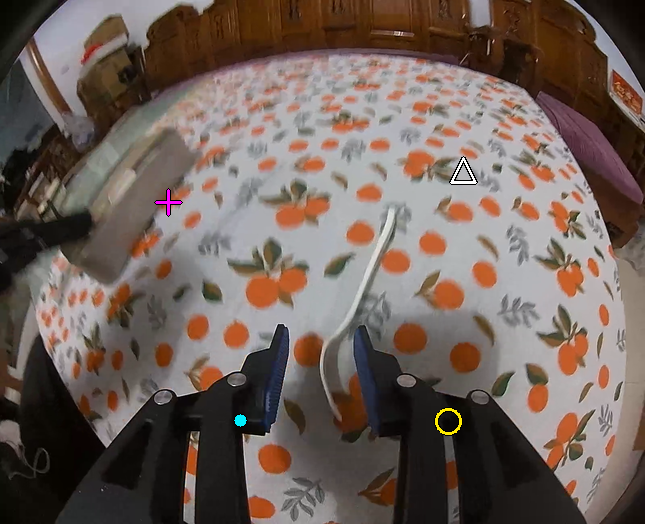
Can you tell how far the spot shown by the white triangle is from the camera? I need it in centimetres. around 19.7 cm
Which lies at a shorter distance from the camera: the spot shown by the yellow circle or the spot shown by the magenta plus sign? the spot shown by the yellow circle
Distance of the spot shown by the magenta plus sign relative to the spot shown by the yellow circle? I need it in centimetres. around 31.7 cm
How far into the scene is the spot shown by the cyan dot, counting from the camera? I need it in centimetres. around 6.4 cm
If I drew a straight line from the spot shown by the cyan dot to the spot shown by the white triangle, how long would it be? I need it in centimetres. around 25.5 cm
